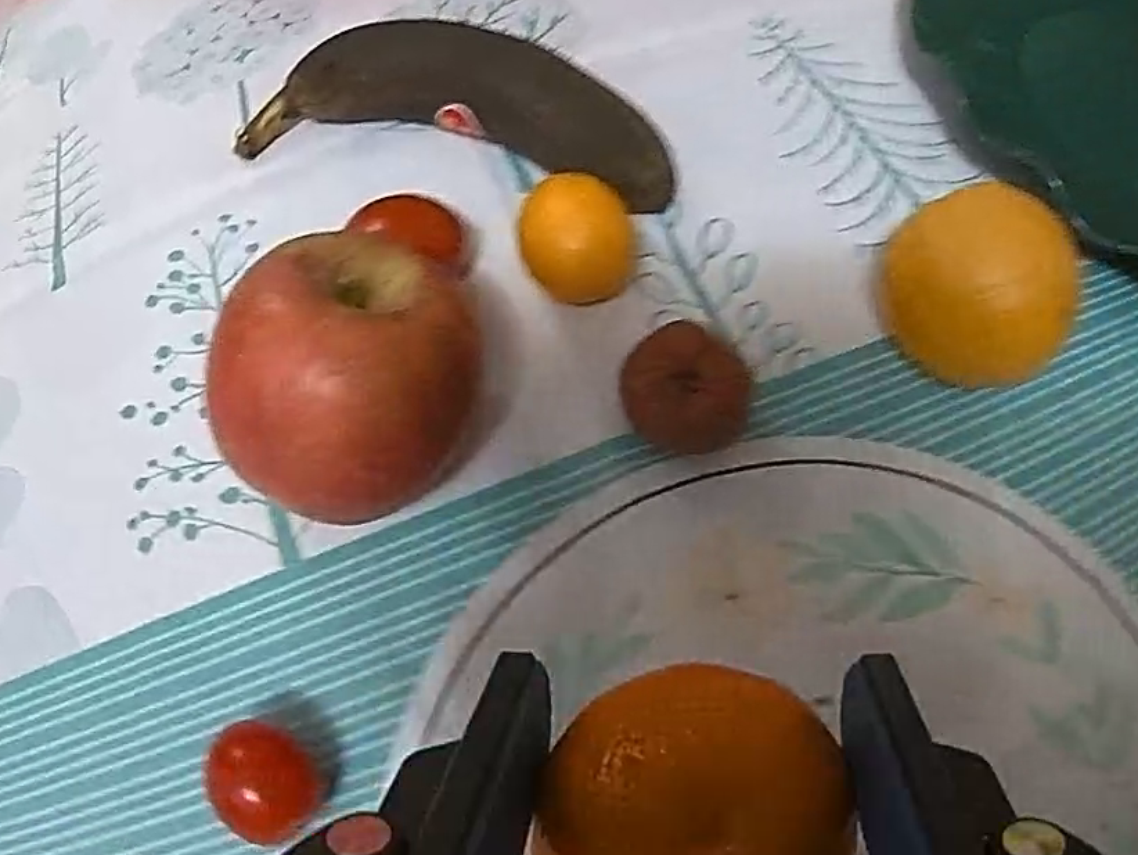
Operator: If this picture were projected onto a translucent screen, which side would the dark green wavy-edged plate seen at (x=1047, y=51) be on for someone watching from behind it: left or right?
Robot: Left.
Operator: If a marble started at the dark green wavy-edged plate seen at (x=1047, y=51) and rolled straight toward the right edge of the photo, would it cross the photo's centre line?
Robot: No.
